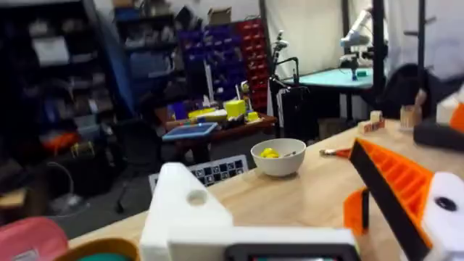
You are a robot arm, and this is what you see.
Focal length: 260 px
the pink pouch at column 32, row 236 camera depth = 49.6 centimeters
the white bowl at column 279, row 167 physical width = 12.9 centimeters
the black-and-white checkered marker board at column 212, row 172 compared to the white bowl at column 279, row 167, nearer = the white bowl
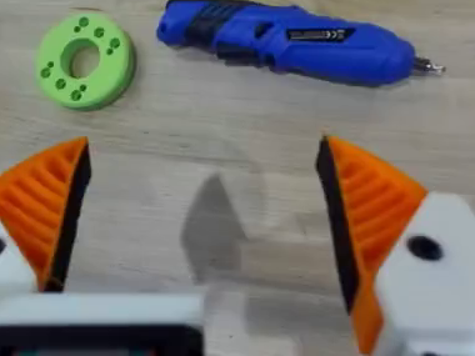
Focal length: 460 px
the blue electric screwdriver at column 286, row 39 camera depth = 35.5 centimeters
the blue electric screwdriver at column 286, row 39 physical width = 4.8 centimeters
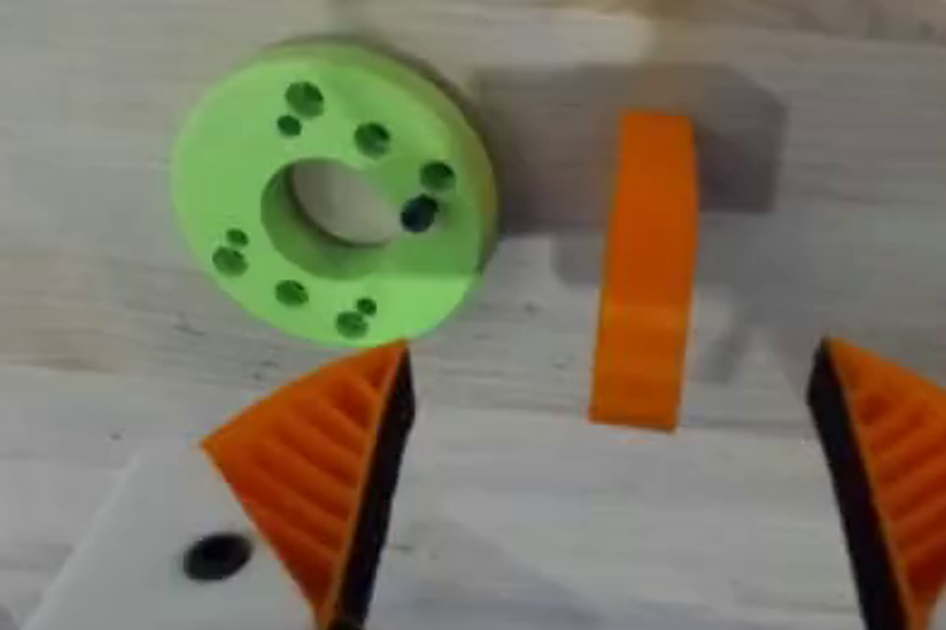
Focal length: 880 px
the green disc at column 324, row 100 camera depth = 22.7 centimeters
the green disc at column 324, row 100 physical width = 8.5 centimeters
